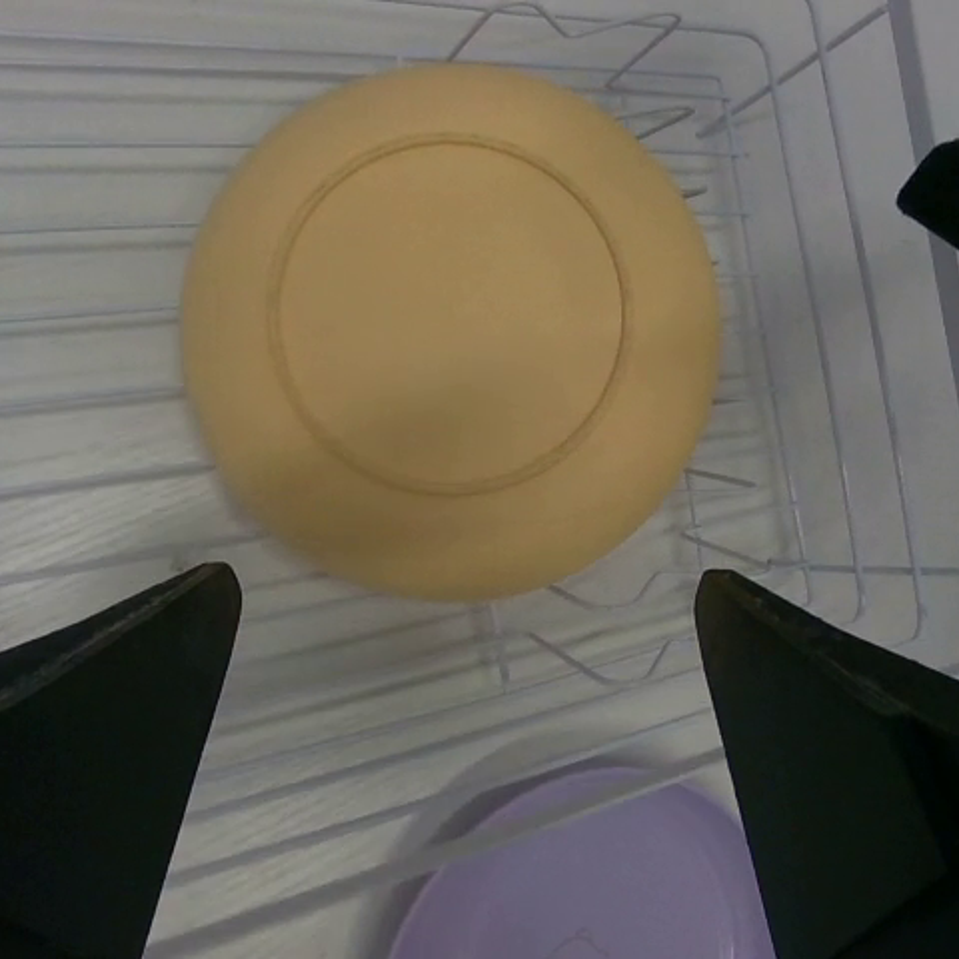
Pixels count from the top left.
Which thirds line would the rack at (48, 160) have to cross the centre of the frame to reach: right or left?
Answer:
Right
If each half of the frame held a separate inventory, which half's inventory, left or right, would contain the rack at (48, 160)?
Answer:
Left
